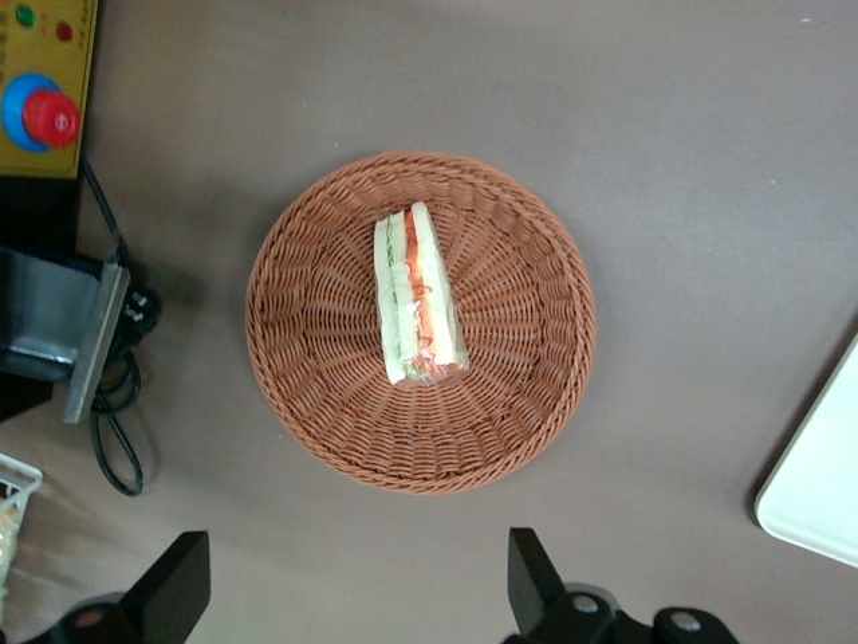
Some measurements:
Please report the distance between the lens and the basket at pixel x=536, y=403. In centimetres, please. 45.6 centimetres.
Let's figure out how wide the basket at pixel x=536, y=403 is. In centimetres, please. About 29.0 centimetres.
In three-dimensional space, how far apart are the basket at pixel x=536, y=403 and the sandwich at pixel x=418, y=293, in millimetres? Roughly 157 millimetres.
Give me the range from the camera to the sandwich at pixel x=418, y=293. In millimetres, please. Estimated at 379 millimetres.
